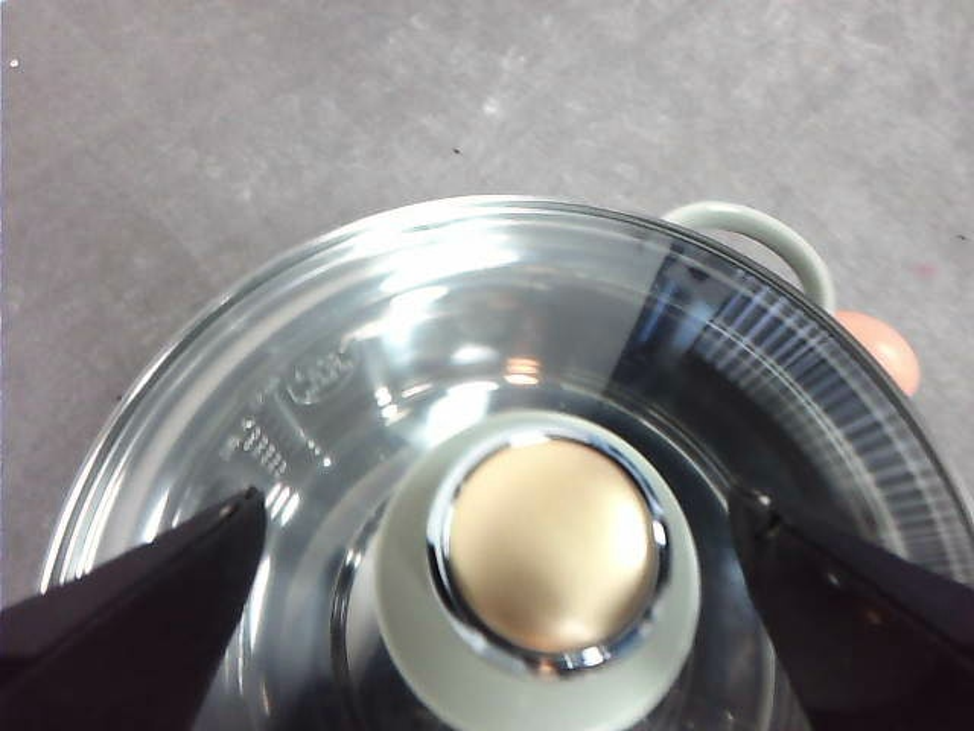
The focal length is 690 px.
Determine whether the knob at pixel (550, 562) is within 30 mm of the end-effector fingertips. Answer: Yes.
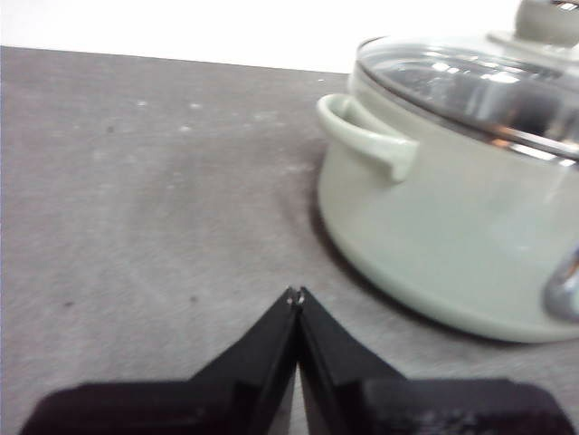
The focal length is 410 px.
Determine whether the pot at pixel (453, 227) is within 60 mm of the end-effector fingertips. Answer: No.
